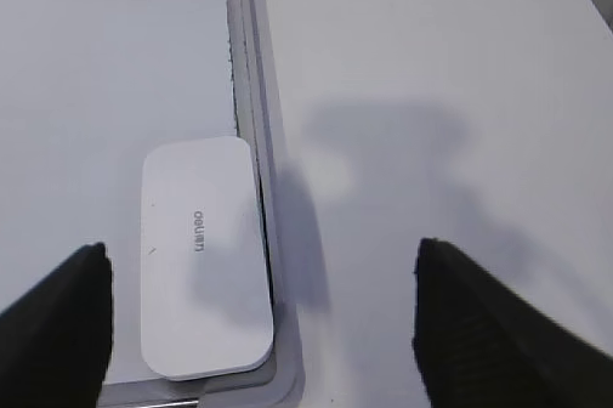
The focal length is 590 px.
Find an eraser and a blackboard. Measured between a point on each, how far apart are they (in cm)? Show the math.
Eraser: at (205, 258), depth ≈ 29.2 cm
Blackboard: at (56, 30), depth ≈ 44.5 cm
Difference across the image ≈ 19.1 cm
Depth difference = 44.5 − 29.2 = 15.3 cm
Straight-line distance = √(difference across the image² + depth difference²) = √(19.1² + 15.3²) = 24.5 cm
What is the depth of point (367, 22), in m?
0.44
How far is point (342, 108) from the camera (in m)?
0.39
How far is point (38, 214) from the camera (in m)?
0.35
